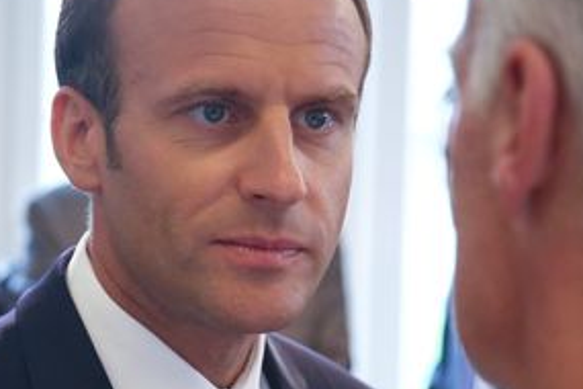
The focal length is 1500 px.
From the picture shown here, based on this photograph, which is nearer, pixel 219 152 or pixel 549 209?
pixel 549 209

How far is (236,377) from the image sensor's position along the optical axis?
1.60 m

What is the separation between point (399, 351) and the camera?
13.7 feet

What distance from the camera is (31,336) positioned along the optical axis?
5.04 ft

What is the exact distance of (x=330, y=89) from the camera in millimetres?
1600

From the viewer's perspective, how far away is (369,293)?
13.5 feet

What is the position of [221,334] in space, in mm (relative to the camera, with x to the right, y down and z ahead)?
(-73, 147, 1567)

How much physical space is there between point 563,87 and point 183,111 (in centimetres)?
72

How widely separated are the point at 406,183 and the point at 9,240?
1.09m

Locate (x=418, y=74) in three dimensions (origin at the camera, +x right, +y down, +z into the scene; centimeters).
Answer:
(35, -33, 415)

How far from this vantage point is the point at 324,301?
3076mm

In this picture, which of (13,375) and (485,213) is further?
(13,375)

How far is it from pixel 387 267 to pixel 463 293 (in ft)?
10.2

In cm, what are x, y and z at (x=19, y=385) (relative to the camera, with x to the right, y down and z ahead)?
(-27, 19, 149)

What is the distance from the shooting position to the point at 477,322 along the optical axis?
102cm

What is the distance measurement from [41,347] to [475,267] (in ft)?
2.12

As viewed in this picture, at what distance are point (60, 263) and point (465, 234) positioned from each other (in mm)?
719

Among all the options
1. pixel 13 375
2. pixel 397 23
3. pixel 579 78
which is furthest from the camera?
pixel 397 23

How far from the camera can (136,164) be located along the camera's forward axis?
1592mm

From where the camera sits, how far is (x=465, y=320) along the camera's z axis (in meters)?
1.03

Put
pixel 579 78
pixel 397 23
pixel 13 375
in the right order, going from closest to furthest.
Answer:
1. pixel 579 78
2. pixel 13 375
3. pixel 397 23

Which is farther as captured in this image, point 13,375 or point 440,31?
point 440,31

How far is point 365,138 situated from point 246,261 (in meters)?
2.56
